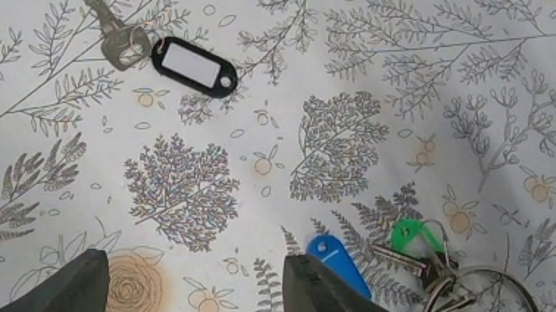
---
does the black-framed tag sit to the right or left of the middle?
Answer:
left
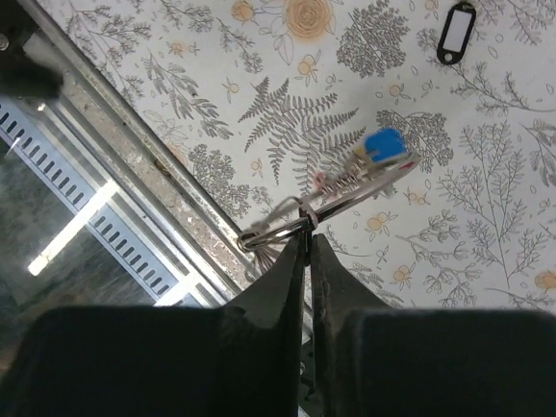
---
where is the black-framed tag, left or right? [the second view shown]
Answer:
right
